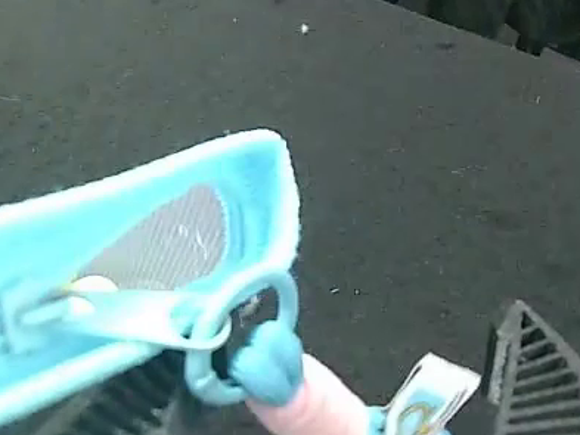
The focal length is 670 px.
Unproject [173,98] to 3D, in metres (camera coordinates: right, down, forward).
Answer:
(-0.063, -0.065, 0.364)

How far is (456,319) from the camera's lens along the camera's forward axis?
0.929 ft

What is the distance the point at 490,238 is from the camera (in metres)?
0.313

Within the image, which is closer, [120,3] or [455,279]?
[455,279]

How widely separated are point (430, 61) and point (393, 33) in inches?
1.27

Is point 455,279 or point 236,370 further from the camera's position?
point 455,279

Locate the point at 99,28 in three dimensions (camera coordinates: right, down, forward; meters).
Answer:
(-0.113, -0.112, 0.401)

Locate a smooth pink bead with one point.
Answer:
(322, 418)

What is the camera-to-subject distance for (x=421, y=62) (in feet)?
1.294

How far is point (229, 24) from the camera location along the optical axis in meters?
0.410

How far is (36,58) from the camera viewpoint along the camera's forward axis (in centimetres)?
37.9

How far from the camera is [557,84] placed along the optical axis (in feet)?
1.270

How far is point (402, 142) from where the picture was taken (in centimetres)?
35.1

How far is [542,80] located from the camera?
39.0 cm

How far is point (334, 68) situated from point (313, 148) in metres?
0.067

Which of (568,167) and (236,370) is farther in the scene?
(568,167)

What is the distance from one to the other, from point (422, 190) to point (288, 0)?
17.2cm

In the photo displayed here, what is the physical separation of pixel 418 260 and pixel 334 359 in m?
0.065

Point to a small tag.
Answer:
(422, 423)
